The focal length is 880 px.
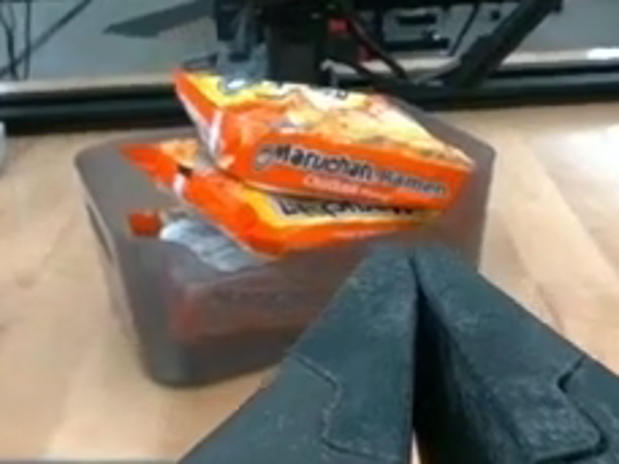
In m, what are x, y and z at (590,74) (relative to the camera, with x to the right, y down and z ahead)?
(0.252, -0.141, 0.773)

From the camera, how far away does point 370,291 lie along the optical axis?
93 mm

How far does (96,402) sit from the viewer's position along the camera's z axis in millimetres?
408

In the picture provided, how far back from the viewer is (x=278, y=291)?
0.406 metres

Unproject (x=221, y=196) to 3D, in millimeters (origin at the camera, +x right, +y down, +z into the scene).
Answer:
(-40, -17, 407)

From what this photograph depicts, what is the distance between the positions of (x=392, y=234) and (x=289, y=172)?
60 mm

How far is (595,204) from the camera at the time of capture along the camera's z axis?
1.846ft

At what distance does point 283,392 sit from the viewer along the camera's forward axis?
7.1cm

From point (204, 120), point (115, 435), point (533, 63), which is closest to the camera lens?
point (115, 435)

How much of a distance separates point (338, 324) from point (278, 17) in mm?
666

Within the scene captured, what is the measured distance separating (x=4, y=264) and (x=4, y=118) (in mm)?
257

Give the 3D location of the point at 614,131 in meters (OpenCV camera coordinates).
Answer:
(0.240, -0.079, 0.681)

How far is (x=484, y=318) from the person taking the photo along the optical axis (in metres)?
0.085

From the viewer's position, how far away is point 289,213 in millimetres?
402

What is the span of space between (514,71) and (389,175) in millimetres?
413

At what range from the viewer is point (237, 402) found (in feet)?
1.316

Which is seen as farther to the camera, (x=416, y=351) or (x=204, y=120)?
(x=204, y=120)

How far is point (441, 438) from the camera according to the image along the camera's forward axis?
3.49 inches

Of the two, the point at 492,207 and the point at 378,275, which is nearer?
the point at 378,275

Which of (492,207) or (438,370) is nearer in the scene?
(438,370)

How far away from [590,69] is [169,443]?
0.565m

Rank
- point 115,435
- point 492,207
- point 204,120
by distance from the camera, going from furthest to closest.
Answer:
1. point 492,207
2. point 204,120
3. point 115,435

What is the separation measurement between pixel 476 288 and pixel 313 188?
0.317 meters
